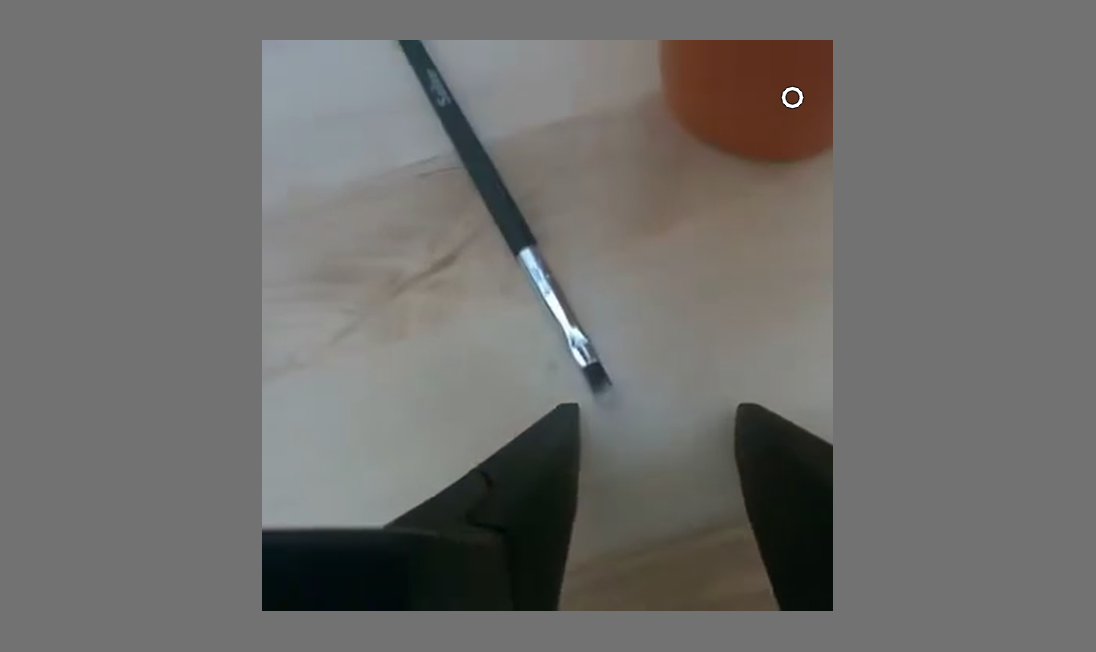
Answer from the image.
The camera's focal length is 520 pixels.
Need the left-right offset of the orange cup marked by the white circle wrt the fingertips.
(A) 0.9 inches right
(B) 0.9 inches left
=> (A) 0.9 inches right
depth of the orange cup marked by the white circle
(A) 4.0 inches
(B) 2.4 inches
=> (A) 4.0 inches
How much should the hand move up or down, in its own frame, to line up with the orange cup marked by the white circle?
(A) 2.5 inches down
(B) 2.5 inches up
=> (B) 2.5 inches up
